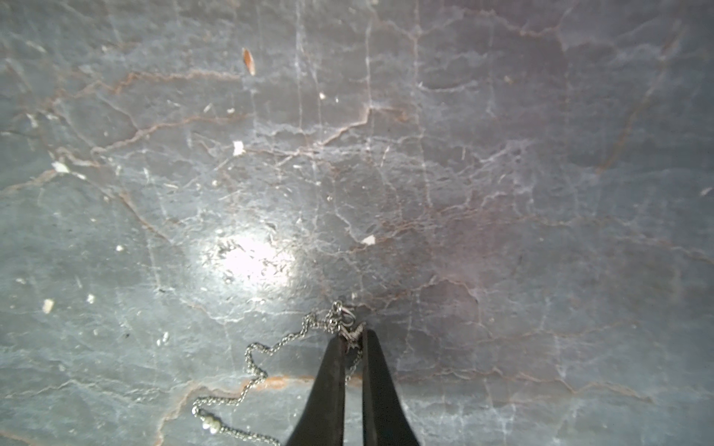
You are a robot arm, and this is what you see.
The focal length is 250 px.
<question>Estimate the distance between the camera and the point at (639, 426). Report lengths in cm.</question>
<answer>10.1 centimetres.</answer>
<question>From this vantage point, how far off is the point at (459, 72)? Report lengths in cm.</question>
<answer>7.6 centimetres.</answer>
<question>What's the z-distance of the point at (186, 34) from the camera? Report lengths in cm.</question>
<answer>7.7 centimetres.</answer>
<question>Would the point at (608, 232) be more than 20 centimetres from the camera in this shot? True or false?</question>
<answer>False.</answer>
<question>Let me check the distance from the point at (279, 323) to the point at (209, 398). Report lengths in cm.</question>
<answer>4.8 centimetres.</answer>
